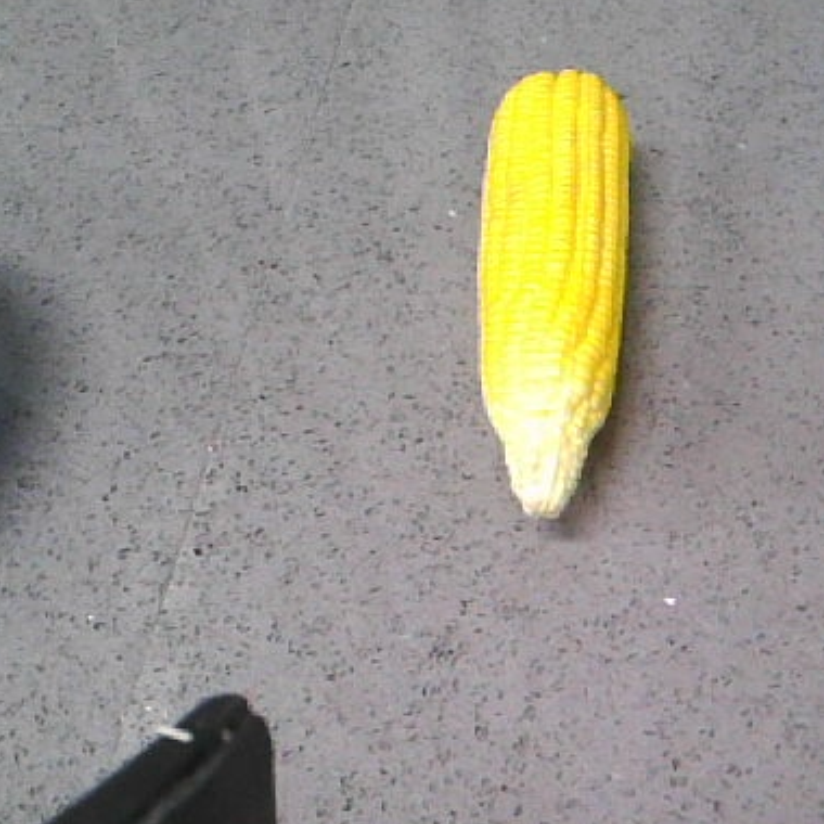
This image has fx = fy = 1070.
How far does the hand need to go straight ahead to be even with the corn (cm)? Number only.
Answer:
25.4
What lateral and vertical jog brings the TCP onto the line toward the corn (cm)? Number only. Positive means left and up.
Answer:
+0.9, +2.9
